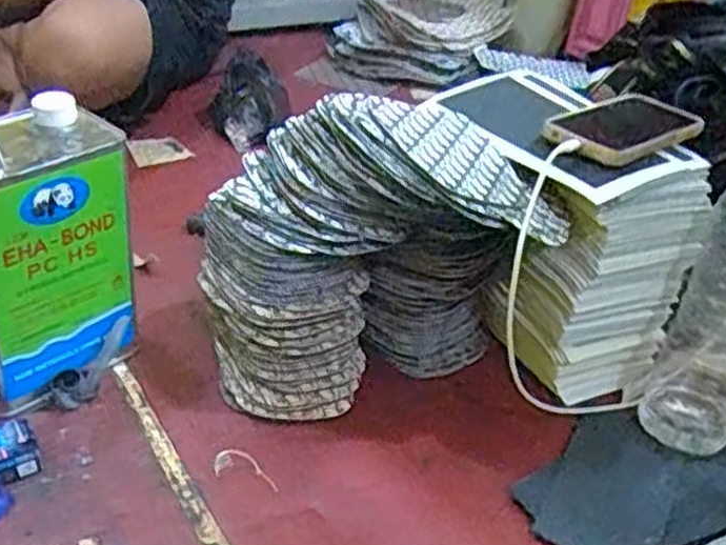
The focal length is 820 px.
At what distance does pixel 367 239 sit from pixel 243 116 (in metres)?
0.668

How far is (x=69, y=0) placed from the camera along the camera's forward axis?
1174mm

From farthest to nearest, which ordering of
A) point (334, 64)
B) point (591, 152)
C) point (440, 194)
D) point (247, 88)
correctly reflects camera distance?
point (334, 64) > point (247, 88) > point (591, 152) > point (440, 194)

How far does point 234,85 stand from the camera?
1368 millimetres

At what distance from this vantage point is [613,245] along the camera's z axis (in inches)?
29.90

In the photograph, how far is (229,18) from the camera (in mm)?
1675

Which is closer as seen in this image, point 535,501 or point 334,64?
point 535,501

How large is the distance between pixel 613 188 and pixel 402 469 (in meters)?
0.308

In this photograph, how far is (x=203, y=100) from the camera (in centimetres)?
140.4

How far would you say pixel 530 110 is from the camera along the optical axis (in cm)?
93.5

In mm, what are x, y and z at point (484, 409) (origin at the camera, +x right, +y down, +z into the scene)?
(122, 139, 832)

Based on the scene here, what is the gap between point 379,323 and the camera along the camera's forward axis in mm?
820

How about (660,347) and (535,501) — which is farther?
(660,347)

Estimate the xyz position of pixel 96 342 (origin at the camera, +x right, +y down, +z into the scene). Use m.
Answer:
(-0.267, 0.070, 0.796)

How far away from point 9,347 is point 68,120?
218mm

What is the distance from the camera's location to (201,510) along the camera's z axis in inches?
27.26

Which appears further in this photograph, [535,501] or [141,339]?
[141,339]

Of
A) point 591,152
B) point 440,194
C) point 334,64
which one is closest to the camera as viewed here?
point 440,194

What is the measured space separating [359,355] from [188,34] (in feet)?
3.134

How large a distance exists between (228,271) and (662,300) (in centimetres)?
42.9

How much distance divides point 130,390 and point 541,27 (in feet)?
4.171

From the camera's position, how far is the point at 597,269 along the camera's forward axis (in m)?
0.766

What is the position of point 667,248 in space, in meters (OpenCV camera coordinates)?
(0.288, -0.022, 0.807)
